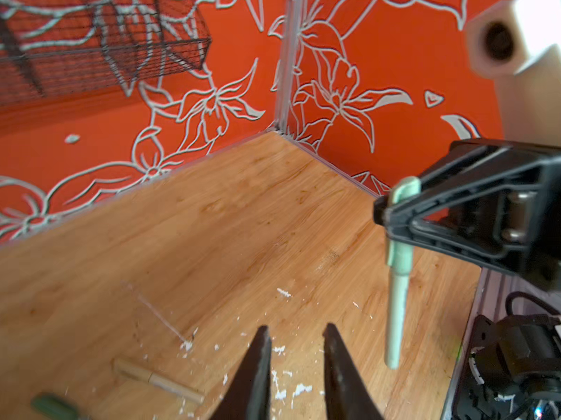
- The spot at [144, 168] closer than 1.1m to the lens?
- Yes
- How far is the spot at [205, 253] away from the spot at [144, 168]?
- About 286mm
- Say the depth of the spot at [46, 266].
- About 448mm
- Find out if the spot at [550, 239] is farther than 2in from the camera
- Yes
